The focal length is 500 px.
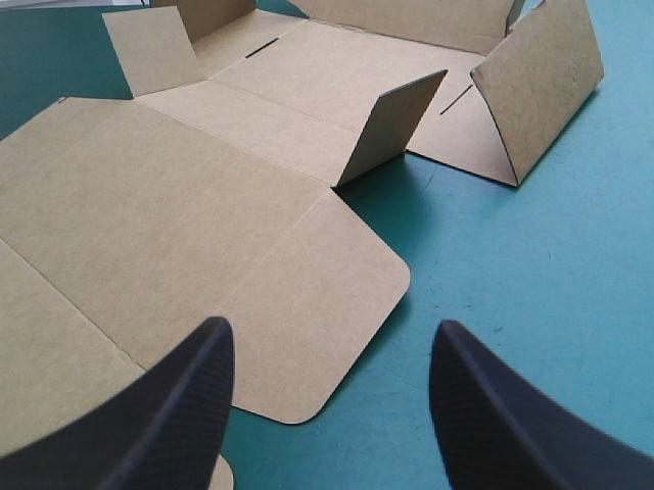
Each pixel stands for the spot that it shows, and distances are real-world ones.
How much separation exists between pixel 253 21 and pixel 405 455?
608mm

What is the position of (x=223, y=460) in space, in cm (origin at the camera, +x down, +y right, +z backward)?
(12.9, -5.5, -27.4)

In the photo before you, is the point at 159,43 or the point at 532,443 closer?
the point at 532,443

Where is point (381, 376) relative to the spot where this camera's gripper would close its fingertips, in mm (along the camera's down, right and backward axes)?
(58, 31, -174)

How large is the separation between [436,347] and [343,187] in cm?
31.6

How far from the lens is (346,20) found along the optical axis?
2.146 ft

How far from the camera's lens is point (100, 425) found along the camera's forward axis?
7.4 centimetres

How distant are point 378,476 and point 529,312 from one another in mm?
135

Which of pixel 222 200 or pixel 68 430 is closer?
pixel 68 430

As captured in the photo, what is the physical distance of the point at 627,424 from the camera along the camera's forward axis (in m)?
0.260

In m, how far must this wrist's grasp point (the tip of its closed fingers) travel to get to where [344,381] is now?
0.186

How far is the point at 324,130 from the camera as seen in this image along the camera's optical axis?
1.598 ft

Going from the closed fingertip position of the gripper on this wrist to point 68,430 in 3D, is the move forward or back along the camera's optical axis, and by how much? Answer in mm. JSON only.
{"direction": "back", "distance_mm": 49}

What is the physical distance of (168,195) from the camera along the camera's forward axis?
0.443m

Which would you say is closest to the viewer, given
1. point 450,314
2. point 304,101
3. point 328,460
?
point 328,460

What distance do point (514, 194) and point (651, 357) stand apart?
14.8 cm

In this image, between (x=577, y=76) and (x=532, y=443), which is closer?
(x=532, y=443)

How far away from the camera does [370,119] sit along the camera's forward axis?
345mm

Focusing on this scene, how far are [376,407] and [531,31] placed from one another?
1.003 ft

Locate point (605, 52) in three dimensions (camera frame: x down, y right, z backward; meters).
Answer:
(-0.172, 0.284, -0.518)

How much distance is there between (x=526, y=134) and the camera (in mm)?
395

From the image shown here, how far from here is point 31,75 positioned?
0.683 metres

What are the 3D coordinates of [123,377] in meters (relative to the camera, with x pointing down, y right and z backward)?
(0.098, -0.127, -0.318)

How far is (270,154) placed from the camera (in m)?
0.467

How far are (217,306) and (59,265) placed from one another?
0.469ft

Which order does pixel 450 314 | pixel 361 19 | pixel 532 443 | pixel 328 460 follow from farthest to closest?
pixel 361 19 > pixel 450 314 > pixel 328 460 > pixel 532 443

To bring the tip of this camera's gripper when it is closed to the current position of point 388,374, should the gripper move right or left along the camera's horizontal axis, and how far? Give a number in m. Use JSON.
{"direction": "right", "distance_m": 0.036}
